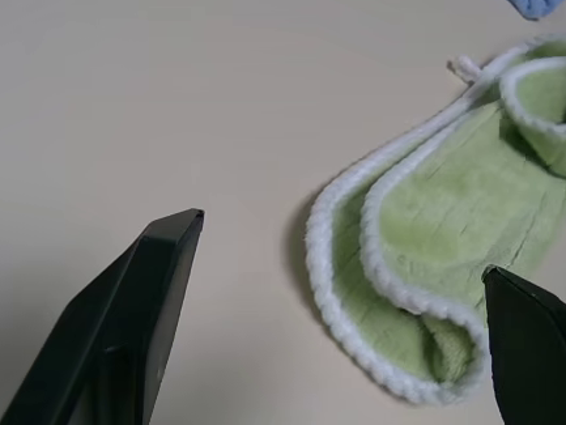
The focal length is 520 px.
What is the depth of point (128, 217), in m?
0.219
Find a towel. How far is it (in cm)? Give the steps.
Pixel: (460, 196)
Edges: (373, 154), (544, 249)
Size in the image = √((544 - 373)² + (249 - 154)²) = 196 px
Actual size ≈ 11.4 cm
Depth = focal length · actual size / size in the image = 520 · 11.4 / 196 = 30.2 cm
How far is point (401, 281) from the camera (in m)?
0.215
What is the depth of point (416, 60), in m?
0.373
